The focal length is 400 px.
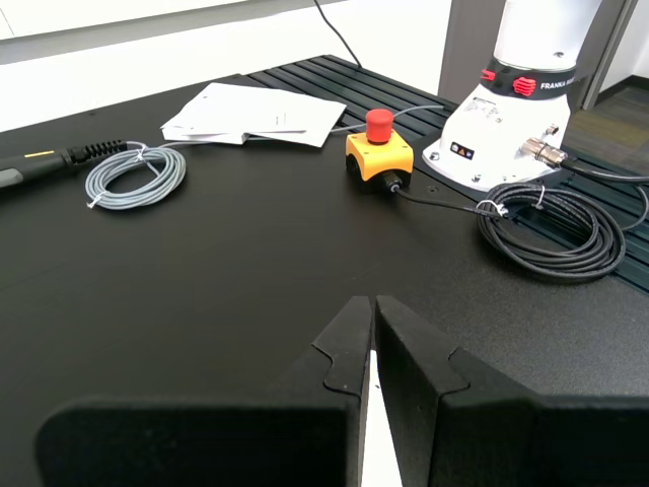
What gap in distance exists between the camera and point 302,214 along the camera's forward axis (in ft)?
1.685

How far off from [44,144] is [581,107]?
10.488ft

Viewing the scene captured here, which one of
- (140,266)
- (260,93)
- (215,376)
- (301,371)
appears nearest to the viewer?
(301,371)

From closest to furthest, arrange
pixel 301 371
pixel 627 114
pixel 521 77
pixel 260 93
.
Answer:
pixel 301 371
pixel 521 77
pixel 260 93
pixel 627 114

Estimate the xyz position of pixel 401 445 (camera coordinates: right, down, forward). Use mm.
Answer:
(13, 40, 79)

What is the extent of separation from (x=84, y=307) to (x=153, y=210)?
0.166m

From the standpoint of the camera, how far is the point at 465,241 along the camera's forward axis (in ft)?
1.545

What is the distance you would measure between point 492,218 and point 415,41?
98.0 centimetres

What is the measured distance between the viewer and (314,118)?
70.5cm

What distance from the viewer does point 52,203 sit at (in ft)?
1.757

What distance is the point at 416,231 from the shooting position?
0.487 meters

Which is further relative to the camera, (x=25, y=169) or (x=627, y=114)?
(x=627, y=114)

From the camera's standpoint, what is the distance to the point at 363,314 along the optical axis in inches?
3.56

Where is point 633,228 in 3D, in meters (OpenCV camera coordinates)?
(0.371, -0.019, 0.486)

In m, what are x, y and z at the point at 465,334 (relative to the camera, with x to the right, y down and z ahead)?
(0.124, 0.085, 0.373)

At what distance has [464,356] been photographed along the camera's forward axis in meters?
0.070

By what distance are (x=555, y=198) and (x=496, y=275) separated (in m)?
0.165

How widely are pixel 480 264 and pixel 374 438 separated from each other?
0.763ft

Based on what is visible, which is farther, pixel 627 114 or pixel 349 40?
pixel 627 114

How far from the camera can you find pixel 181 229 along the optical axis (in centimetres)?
49.3

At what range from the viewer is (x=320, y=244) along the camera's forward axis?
1.545 feet

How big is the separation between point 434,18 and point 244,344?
4.093 ft

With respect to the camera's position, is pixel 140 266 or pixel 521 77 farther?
pixel 521 77
